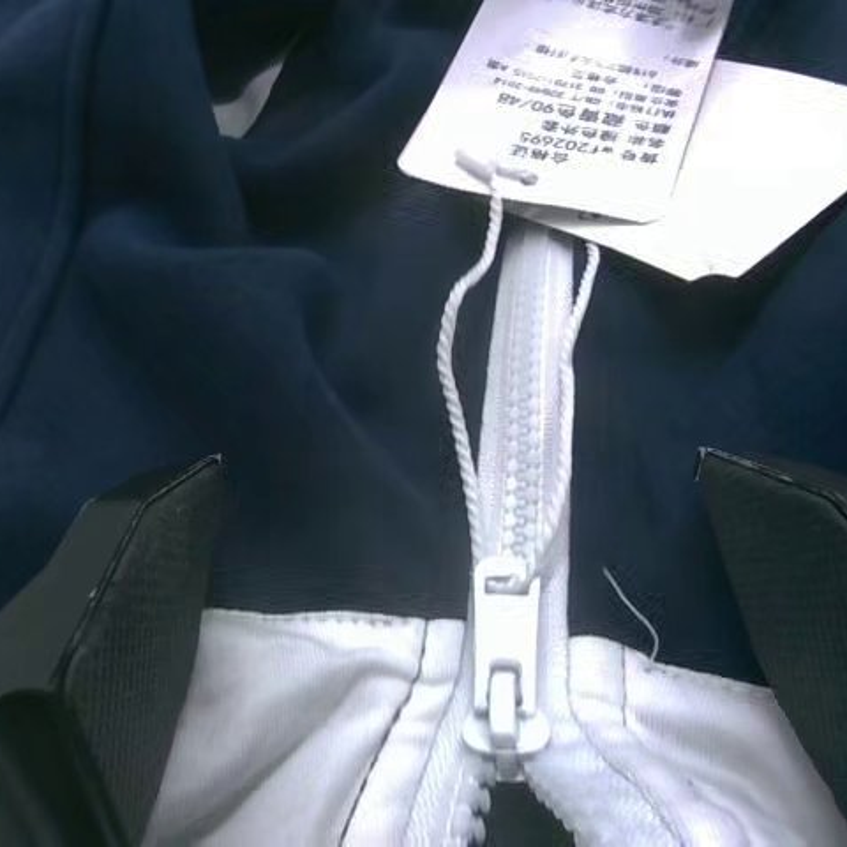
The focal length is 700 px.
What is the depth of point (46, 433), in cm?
9.9
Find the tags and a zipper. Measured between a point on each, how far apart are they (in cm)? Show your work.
Tags: pixel (595, 106), depth ≈ 13.0 cm
Zipper: pixel (524, 442), depth ≈ 10.6 cm
Difference across the image ≈ 6.5 cm
Depth difference = 13.0 - 10.6 = 2.4 cm
Total distance = √(difference across the image² + depth difference²) = √(6.5² + 2.4²) = 6.9 cm
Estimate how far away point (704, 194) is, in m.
0.121
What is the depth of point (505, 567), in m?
0.096
